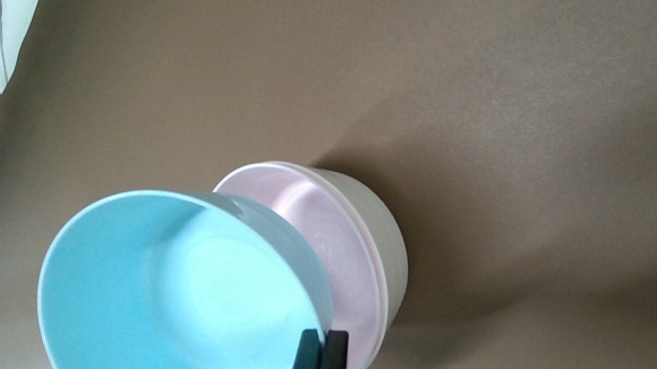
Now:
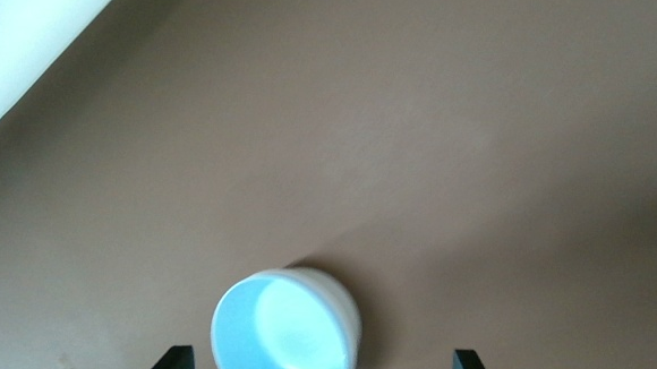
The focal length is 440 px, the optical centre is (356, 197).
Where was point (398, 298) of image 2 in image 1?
[499, 220]
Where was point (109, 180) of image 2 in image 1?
[117, 101]
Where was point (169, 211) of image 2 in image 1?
[178, 128]
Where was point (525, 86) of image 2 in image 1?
out of view
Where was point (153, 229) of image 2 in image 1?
[164, 156]
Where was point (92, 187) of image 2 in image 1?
[103, 113]
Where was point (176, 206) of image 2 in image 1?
[185, 120]
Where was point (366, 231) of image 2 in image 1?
[439, 110]
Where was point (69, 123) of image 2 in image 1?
[75, 39]
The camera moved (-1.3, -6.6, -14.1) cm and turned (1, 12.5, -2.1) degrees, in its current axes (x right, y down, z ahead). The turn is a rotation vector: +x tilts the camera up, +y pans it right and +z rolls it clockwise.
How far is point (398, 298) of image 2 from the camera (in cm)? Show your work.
In image 1: (499, 220)
Lens distortion: small
Corrected for the turn = (499, 220) rotated by (-1, -12.5, 2.1) degrees = (397, 230)
Disparity in y = 230 - 298 = -68 px
Pixels from centre = 230 - 197 = 33 px
Depth = (focal length · move down - pixels from centre · move ahead) / disparity = (440 · (-6.6) - 33 · (-14.1)) / (-68) = (-2904 - (-465.3)) / (-68) = -2438.7 / (-68) = 35.9 cm
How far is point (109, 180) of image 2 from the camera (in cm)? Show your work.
In image 1: (117, 101)
Lens distortion: small
Corrected for the turn = (117, 101) rotated by (-1, -12.5, 2.1) degrees = (-21, 82)
Disparity in x = -21 - 109 = -130 px
Pixels from centre = -21 - 356 = -377 px
Depth = (focal length · move right - pixels from centre · move ahead) / disparity = (440 · (-1.3) - (-377) · (-14.1)) / (-130) = (-572 - 5315.7) / (-130) = -5887.7 / (-130) = 45.3 cm
